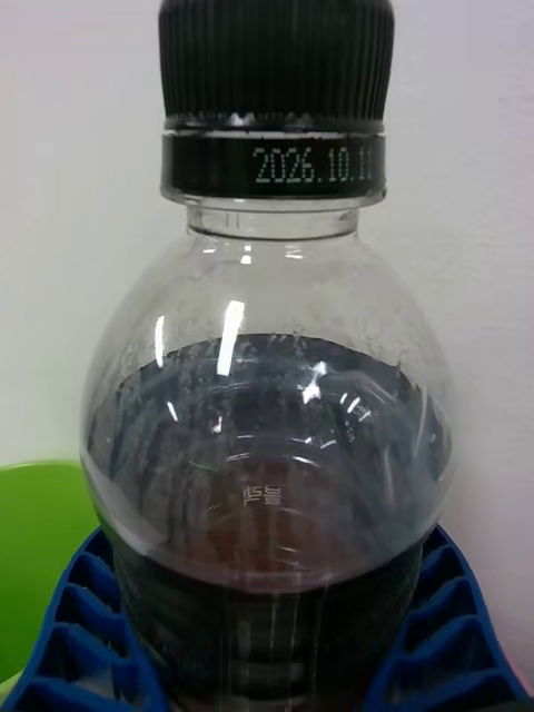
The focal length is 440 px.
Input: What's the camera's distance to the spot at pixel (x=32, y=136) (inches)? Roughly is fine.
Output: 8
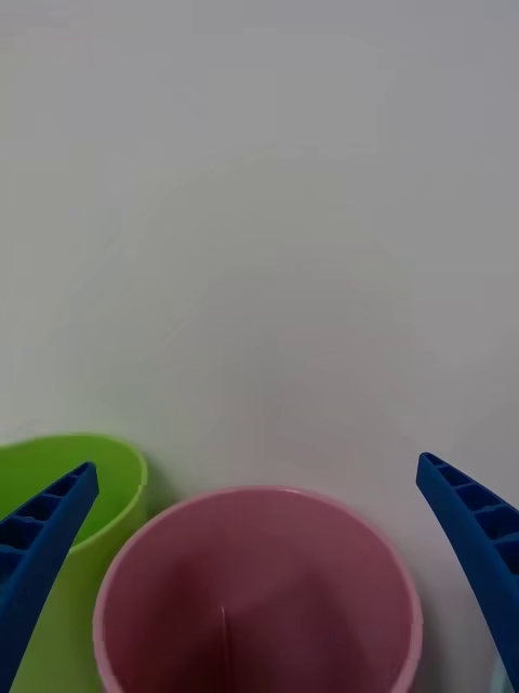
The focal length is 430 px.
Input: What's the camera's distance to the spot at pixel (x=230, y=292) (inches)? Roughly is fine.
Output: 11
